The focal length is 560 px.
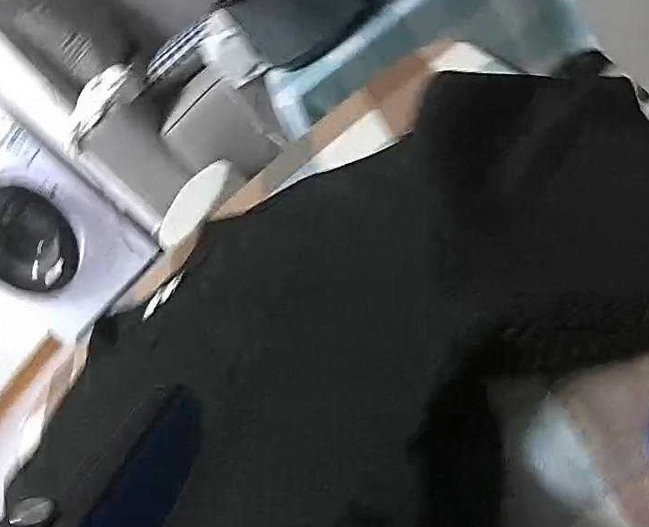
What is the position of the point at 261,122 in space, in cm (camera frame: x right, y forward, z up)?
(-21.3, 176.8, 45.5)

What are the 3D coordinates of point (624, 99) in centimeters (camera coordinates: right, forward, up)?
(17.8, 28.9, 9.9)

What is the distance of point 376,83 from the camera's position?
0.512 metres

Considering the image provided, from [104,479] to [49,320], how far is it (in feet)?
8.480

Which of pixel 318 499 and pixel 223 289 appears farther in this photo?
pixel 223 289

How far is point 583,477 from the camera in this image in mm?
174

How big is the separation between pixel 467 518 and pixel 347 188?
259 millimetres

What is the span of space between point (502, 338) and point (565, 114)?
0.513 feet

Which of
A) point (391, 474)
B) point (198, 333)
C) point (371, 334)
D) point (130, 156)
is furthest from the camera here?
point (130, 156)

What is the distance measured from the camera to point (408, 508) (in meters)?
0.189

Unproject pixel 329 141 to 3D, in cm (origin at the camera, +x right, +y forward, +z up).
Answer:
(0.4, 49.1, 10.9)

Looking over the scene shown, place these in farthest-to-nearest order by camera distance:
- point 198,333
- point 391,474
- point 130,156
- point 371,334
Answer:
point 130,156
point 198,333
point 371,334
point 391,474

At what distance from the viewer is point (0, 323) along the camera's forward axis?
2335 mm

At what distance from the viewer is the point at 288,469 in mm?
264

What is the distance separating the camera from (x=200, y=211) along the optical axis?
1.562m

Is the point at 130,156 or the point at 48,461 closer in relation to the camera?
the point at 48,461

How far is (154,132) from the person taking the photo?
176.5 cm

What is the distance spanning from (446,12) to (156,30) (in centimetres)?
201.8

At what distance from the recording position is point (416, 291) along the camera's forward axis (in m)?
0.284

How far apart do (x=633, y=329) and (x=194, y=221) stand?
4.782 ft

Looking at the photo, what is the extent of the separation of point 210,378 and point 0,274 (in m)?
2.156

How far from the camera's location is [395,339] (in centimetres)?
27.4

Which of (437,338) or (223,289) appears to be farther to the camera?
(223,289)
